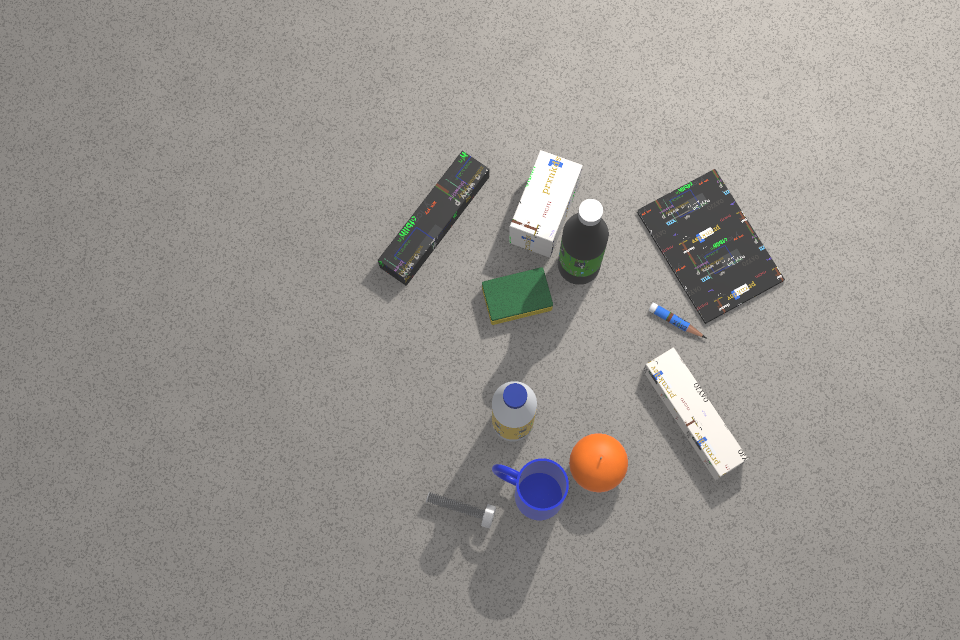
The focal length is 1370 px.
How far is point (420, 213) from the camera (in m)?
1.900
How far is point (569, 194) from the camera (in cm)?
186.7
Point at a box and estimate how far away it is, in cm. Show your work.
Location: (694, 414)
Endpoints: (657, 358), (731, 469)
Span in the image = sqrt((731 - 657)^2 + (469 - 358)^2) = 133 px
True span ≈ 17.7 cm
Depth = focal length * true span / span in the image = 1370 * 17.7 / 133 = 182.3 cm
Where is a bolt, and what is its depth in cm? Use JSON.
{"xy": [464, 508], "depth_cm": 181.5}
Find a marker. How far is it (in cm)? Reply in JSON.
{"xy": [674, 319], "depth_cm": 188.5}
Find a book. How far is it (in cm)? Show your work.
Location: (710, 246)
Endpoints: (676, 189), (744, 301)
Span in the image = sqrt((744 - 676)^2 + (301 - 189)^2) = 131 px
True span ≈ 18.6 cm
Depth = focal length * true span / span in the image = 1370 * 18.6 / 131 = 194.5 cm
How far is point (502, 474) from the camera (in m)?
1.807
